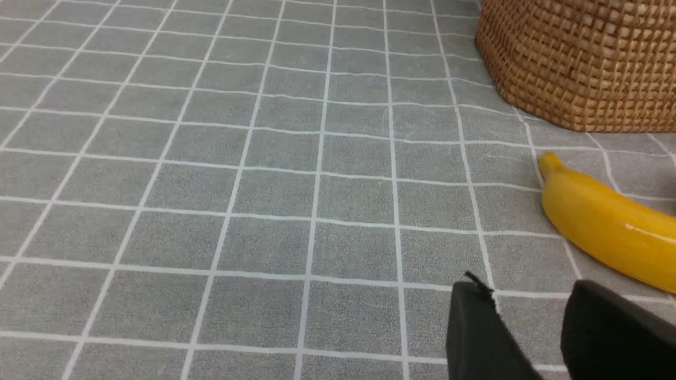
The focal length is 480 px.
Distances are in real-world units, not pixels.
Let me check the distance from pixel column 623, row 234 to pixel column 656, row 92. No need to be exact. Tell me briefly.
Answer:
They're about 140 millimeters apart.
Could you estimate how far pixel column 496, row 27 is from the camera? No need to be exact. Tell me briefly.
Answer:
About 370 millimeters from the camera.
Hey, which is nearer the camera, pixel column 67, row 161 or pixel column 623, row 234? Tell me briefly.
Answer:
Pixel column 623, row 234 is nearer the lens.
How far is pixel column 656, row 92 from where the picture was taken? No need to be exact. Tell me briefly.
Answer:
Close to 321 millimeters.
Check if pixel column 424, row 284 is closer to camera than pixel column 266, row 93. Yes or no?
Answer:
Yes
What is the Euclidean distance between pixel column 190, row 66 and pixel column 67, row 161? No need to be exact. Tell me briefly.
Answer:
They're about 123 millimeters apart.
